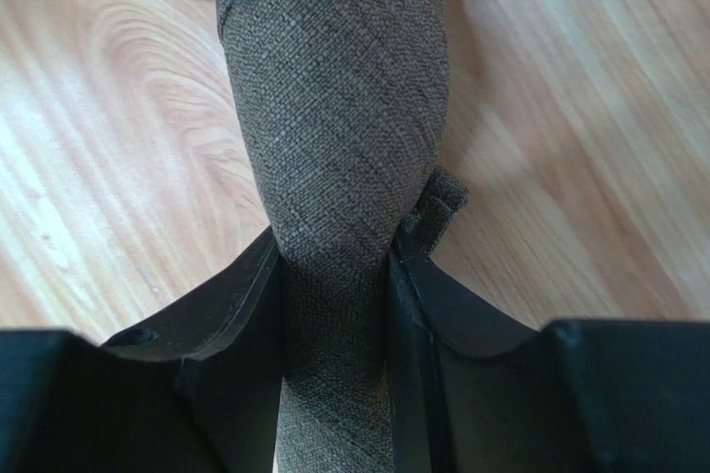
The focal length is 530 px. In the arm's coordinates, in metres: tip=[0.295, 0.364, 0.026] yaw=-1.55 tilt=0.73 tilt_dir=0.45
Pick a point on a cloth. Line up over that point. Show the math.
Cloth: pixel (332, 40)
Going straight down, the gripper lands at: (348, 223)
Error right in the picture ≈ 0.011 m (measured parallel to the ground, though from here the point appears left of the landing spot)
Error up in the picture ≈ 0.053 m
Picture right, in the arm's axes = (cos(yaw), sin(yaw)) = (cos(-1.55), sin(-1.55)) = (0.021, -1.000)
Picture up, in the arm's axes = (-sin(yaw), cos(yaw)) = (1.000, 0.021)
Move = error right × picture right + error up × picture up = 0.011 × (0.021, -1.000) + 0.053 × (1.000, 0.021) = (0.053, -0.010) m
Goal = tip + move = (0.295, 0.364) + (0.053, -0.010) = (0.348, 0.354) m
Distance to move = √(0.053² + (-0.010)²) = 0.054 m
Lined up to begin with (within 0.02 m)? 0.054 ≥ 0.02, so no
